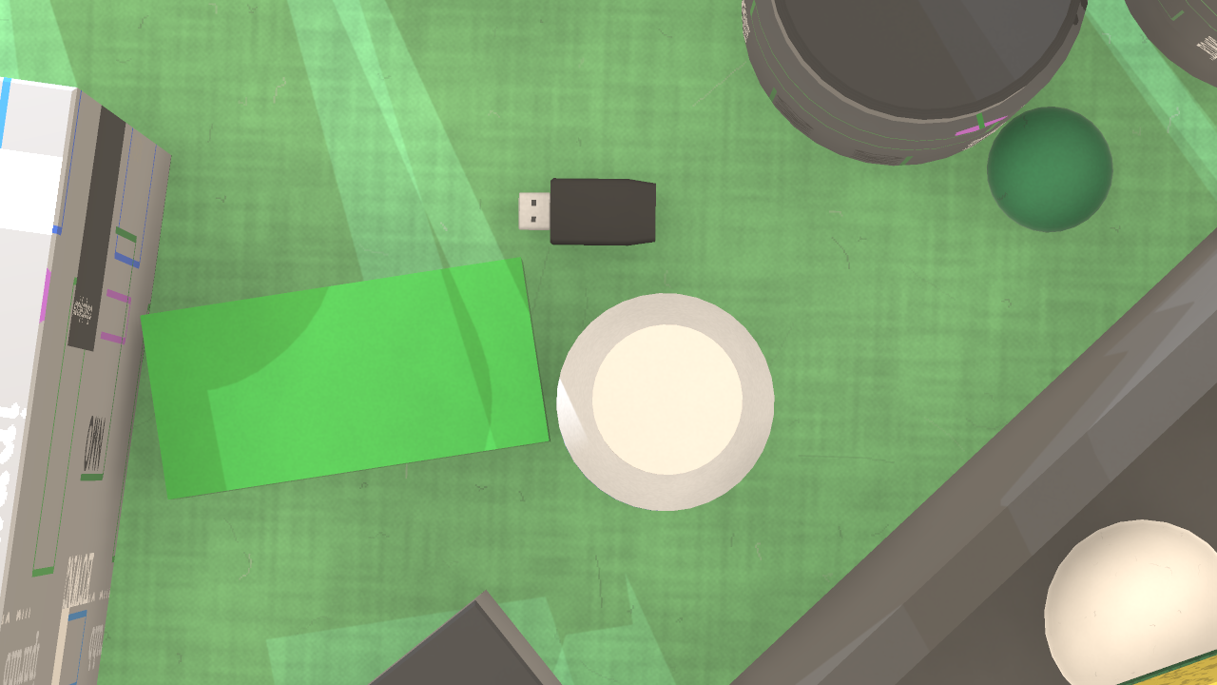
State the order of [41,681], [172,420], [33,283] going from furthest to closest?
[172,420], [41,681], [33,283]

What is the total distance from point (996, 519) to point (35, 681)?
0.683ft

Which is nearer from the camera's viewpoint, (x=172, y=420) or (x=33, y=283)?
(x=33, y=283)

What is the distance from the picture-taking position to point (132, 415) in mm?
1083

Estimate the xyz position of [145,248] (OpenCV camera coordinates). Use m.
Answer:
(-0.100, -0.020, 1.061)

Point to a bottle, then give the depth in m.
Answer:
(665, 401), 0.977 m

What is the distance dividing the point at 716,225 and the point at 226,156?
0.110 m

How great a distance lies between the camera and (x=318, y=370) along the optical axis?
41.73 inches

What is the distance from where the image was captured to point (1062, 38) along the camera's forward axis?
980 mm

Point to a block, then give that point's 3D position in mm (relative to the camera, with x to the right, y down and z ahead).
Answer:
(345,379), at (-57, 8, 1060)

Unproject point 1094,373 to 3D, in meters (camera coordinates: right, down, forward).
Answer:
(0.099, 0.006, 0.992)

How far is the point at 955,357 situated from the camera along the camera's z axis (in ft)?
3.572

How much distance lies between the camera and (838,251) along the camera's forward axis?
1.089m

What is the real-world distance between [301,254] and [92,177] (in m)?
0.152

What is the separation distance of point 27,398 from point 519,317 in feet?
0.617

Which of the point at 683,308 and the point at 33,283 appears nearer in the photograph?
the point at 33,283

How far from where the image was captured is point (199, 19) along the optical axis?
1.091 m

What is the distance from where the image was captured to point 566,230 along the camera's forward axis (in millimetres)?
1082

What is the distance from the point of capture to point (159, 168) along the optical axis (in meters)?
1.066
